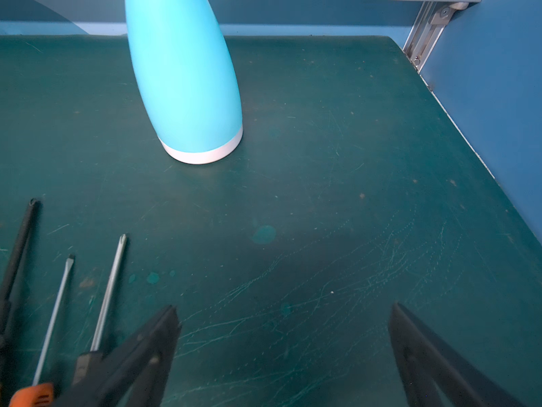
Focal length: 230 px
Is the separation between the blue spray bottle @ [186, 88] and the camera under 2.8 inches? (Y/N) N
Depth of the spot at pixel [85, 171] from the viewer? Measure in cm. 21.8 centimeters
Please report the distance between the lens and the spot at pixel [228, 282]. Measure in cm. 17.3 centimeters
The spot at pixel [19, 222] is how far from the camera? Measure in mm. 191 millimeters
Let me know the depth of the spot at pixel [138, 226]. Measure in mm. 192 millimeters
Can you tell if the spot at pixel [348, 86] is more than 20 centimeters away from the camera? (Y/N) Y
